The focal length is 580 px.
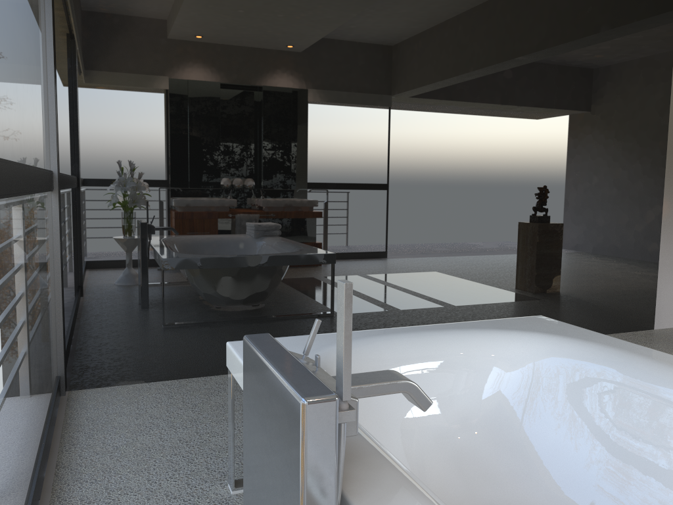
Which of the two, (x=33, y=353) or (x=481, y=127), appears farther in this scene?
(x=481, y=127)

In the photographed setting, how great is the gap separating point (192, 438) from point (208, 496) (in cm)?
46

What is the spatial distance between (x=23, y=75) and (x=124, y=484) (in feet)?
8.10

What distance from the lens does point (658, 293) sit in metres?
4.34

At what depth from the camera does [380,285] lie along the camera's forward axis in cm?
347

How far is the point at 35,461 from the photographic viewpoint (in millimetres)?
2765

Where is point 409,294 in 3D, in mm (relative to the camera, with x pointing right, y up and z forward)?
(443, -294, 3554)

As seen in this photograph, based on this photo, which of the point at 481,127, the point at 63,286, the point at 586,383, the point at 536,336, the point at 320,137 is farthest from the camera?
the point at 481,127

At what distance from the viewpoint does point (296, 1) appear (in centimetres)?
312

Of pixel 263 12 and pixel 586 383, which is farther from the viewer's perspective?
pixel 263 12

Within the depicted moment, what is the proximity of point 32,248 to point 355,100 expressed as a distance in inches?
78.7

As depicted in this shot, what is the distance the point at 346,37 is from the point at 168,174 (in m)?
1.24

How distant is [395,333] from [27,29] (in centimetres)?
294

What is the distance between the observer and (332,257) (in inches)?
132

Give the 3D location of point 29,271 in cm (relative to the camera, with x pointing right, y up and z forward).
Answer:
(-168, -13, 320)

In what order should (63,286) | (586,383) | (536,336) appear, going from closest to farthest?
(586,383), (536,336), (63,286)

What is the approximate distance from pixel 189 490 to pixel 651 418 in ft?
4.85

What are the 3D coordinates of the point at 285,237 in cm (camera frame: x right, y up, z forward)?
(-28, 5, 323)

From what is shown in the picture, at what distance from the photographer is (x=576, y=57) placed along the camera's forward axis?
12.6 ft

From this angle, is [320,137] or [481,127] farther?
[481,127]

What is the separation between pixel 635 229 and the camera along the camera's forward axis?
13.7ft

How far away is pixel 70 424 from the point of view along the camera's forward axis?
98.2 inches

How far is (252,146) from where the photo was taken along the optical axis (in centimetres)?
311
